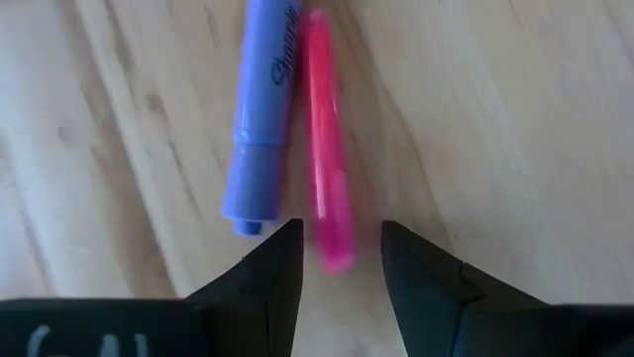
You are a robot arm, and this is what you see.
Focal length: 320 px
How far does the camera sit from pixel <279, 46>? I need it in millimeters. Answer in JSON. Answer: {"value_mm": 101}
Checking: how far is pixel <192, 88> from my camera right now? I need it in millimeters. Answer in JSON. Answer: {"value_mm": 117}
distance camera pixel <98, 43>
I need it in millimeters. Answer in JSON. Answer: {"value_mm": 120}
Distance of pixel <498, 220> from the lens? I need it in millimeters. Answer in JSON. Answer: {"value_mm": 107}
Any idea how far pixel <498, 220> is from pixel <279, 46>? I need it in millimeters. Answer in JSON. Answer: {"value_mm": 92}
